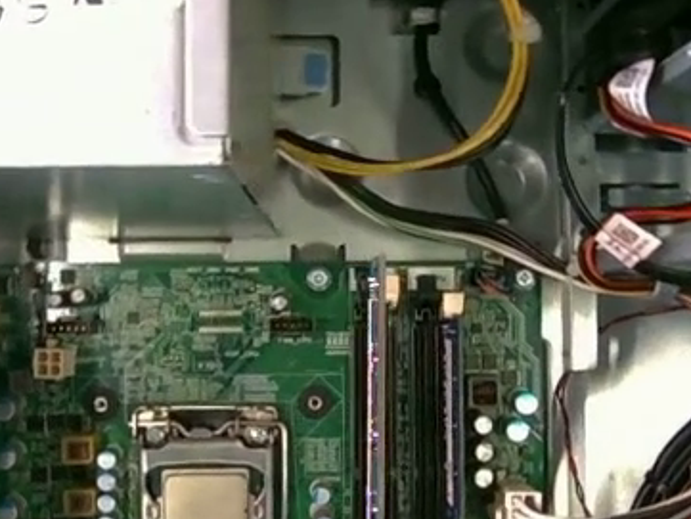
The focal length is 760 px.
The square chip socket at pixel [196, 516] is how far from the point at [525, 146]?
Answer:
7.0 inches.
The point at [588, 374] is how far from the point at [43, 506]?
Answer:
8.0 inches.
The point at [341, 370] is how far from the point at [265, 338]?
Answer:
1.2 inches.
